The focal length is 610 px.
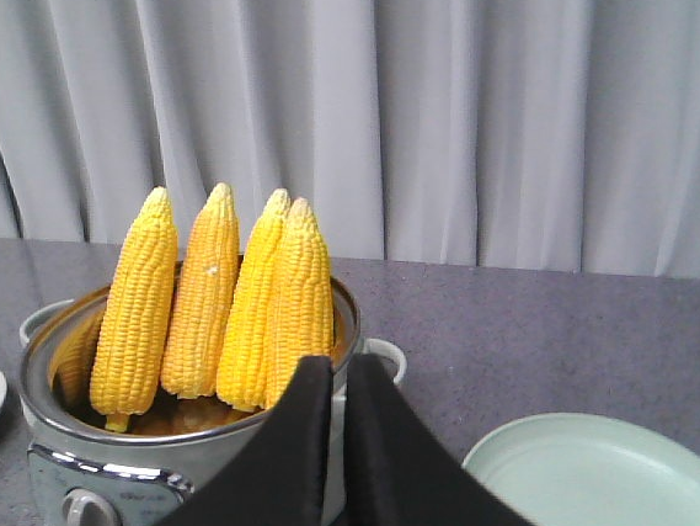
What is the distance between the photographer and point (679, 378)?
0.59m

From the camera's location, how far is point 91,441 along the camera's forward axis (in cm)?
34.6

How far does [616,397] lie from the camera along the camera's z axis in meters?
0.57

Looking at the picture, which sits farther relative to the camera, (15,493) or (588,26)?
(588,26)

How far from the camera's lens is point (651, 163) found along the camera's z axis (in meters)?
0.73

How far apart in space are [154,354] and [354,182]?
1.314 ft

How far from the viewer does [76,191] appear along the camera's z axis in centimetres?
92.8

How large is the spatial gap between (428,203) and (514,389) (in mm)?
307

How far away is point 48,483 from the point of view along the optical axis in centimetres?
36.6

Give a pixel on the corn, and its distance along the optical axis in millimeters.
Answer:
(213,298), 489 millimeters

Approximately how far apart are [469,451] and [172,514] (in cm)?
47.8

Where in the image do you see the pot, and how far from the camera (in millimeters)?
(84, 477), 349 millimeters

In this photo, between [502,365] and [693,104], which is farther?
[693,104]

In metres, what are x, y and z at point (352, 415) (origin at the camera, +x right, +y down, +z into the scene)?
(0.000, 0.024, 0.095)

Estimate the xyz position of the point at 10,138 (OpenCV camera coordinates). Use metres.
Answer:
(-0.499, -0.183, 0.890)

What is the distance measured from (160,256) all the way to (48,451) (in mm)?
169

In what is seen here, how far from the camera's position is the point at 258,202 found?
2.756 feet

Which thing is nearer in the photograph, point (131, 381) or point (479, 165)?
point (131, 381)

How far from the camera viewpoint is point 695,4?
63.1 centimetres

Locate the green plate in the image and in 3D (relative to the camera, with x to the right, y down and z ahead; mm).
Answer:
(612, 484), at (193, 163, 460)
